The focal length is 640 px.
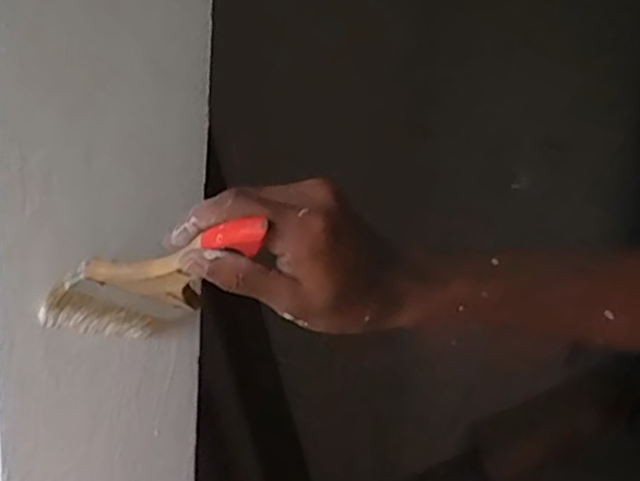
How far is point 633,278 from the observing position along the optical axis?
37.0 centimetres

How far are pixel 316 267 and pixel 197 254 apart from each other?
58 millimetres

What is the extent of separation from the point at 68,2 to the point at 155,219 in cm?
14.6

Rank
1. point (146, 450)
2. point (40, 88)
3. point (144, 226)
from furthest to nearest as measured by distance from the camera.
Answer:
point (146, 450) → point (144, 226) → point (40, 88)

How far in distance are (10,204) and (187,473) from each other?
0.860 ft

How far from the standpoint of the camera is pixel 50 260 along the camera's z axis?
40.9cm

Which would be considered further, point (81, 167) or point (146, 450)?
point (146, 450)

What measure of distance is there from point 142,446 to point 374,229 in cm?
26.6

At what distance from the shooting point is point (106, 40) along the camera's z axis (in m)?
0.406

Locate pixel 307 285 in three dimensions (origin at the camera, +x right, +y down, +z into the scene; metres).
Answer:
(-0.006, 0.022, 0.314)

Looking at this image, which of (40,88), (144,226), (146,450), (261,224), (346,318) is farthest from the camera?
(146,450)

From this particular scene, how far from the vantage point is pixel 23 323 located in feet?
1.343

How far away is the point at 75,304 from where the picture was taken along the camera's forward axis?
404 mm

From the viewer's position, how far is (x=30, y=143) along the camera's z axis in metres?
0.388

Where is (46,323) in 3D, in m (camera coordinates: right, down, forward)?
(-0.178, 0.054, 0.415)

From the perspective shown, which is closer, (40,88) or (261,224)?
(261,224)

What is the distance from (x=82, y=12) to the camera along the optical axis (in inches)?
15.54

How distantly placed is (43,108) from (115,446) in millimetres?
248

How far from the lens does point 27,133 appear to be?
1.267 ft

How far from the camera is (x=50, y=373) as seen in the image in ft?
1.409

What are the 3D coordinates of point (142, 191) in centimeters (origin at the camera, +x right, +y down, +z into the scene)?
(-12.1, -3.3, 43.4)

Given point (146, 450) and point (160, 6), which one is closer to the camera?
point (160, 6)

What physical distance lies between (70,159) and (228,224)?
0.527 feet
